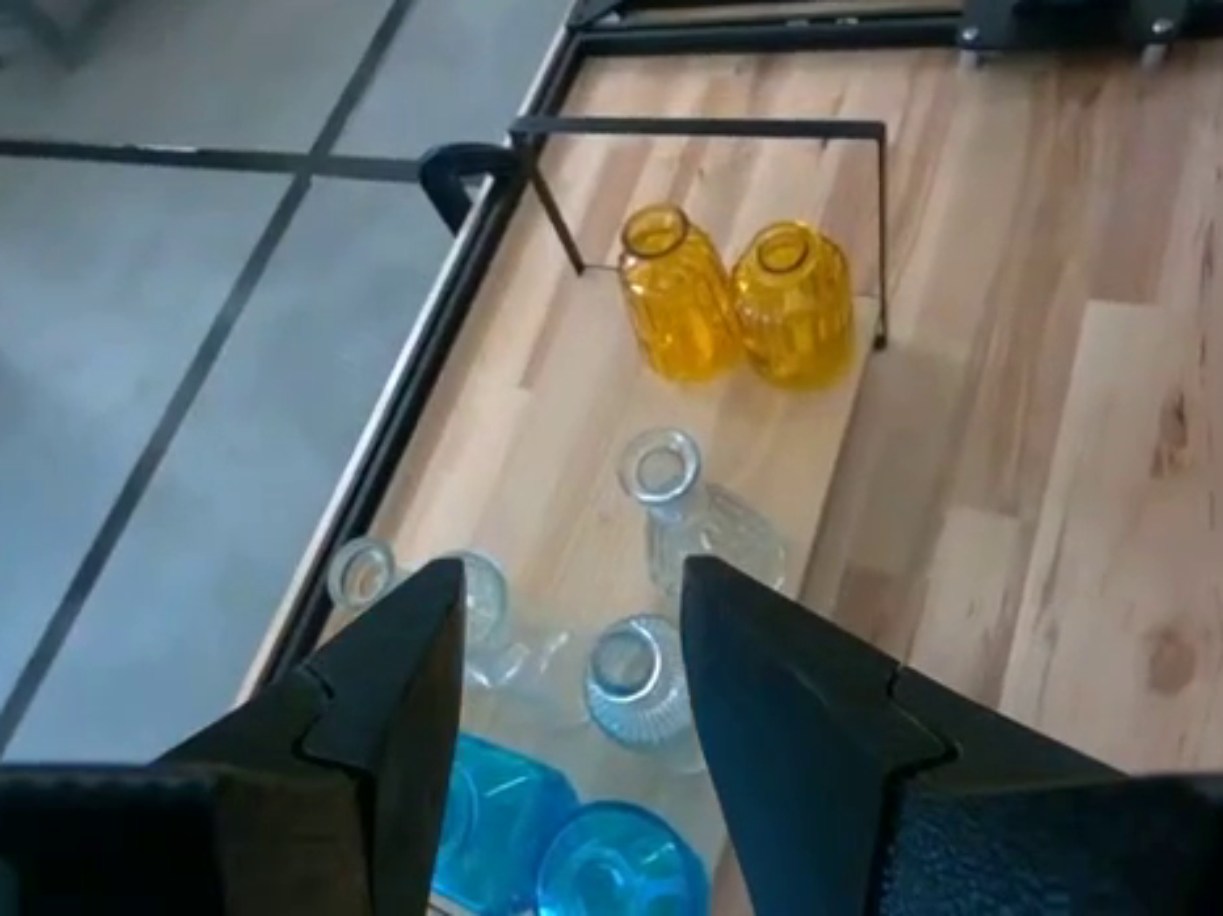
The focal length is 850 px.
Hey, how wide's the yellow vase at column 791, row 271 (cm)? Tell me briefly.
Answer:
The breadth of the yellow vase at column 791, row 271 is about 5.9cm.
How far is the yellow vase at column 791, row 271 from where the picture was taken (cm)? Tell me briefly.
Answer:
From the lens, the yellow vase at column 791, row 271 is about 41.6cm away.
